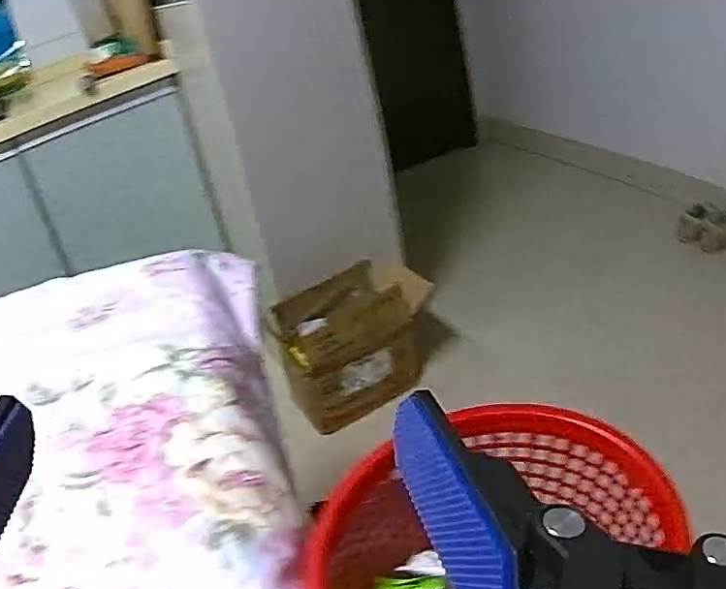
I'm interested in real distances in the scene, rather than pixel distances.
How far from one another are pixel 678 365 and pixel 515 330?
1.420ft

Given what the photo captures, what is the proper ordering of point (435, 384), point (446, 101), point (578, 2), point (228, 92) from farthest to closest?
point (446, 101)
point (578, 2)
point (435, 384)
point (228, 92)

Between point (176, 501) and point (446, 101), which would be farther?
point (446, 101)

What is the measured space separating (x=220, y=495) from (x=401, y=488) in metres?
0.114

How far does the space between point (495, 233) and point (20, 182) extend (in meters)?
1.386

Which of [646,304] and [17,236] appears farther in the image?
[646,304]

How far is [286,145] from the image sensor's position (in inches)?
44.70

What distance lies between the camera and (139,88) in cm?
117.5

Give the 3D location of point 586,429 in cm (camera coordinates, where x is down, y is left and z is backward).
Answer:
(8.1, -13.9, -34.0)

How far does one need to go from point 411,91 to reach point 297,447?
1.578m

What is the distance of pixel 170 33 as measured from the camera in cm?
112.6

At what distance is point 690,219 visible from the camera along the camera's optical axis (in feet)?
5.261

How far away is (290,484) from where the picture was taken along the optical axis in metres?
0.361

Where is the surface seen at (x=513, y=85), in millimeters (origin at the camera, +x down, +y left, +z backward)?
(-826, -649, -2297)

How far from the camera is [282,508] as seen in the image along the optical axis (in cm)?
32.8

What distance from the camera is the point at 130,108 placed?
46.42 inches

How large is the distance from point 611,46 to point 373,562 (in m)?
1.964

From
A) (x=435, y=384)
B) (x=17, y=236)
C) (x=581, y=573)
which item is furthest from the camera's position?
(x=435, y=384)

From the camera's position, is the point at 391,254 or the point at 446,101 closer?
the point at 391,254

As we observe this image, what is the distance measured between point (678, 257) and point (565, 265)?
357 mm

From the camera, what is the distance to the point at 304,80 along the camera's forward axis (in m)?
1.099

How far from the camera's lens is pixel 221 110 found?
1.076m

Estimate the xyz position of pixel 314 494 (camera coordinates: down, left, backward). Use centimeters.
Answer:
(40.4, 8.4, -116.2)
